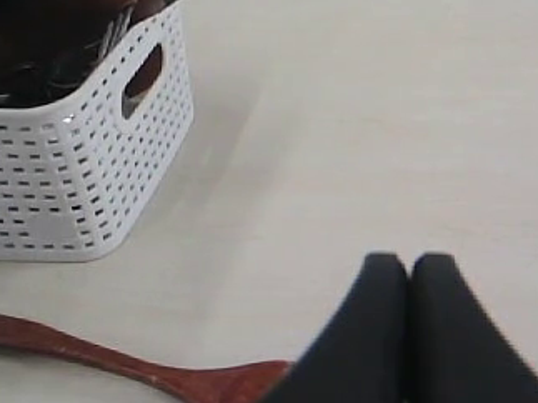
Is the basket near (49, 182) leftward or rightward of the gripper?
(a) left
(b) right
(a) left

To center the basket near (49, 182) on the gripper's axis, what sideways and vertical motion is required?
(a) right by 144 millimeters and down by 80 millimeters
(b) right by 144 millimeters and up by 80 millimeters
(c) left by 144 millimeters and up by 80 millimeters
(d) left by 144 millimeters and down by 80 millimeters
(d) left by 144 millimeters and down by 80 millimeters

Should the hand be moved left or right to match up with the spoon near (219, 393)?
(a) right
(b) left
(b) left

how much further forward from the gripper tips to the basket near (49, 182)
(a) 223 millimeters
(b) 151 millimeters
(a) 223 millimeters

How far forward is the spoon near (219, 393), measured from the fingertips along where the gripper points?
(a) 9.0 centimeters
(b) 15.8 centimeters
(b) 15.8 centimeters

